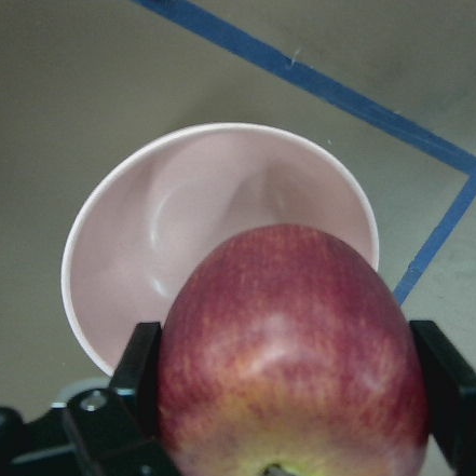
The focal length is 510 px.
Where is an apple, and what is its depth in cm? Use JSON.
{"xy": [293, 380], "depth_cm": 10.9}
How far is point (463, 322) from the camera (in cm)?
29.4
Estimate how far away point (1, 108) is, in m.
0.201
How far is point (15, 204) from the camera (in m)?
0.217
